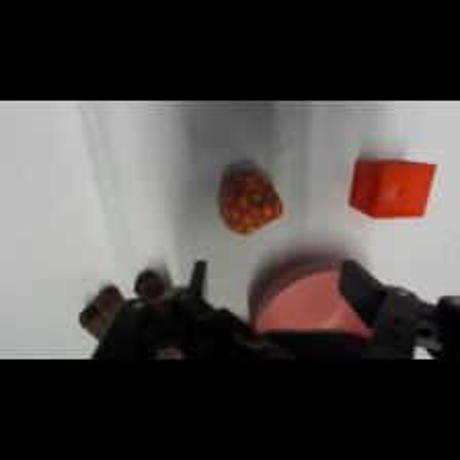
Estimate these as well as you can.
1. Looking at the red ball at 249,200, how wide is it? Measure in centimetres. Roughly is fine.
6
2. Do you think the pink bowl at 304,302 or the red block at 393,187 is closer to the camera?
red block
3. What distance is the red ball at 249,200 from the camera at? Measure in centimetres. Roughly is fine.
25
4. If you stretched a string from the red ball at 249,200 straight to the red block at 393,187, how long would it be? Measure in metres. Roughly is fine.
0.15
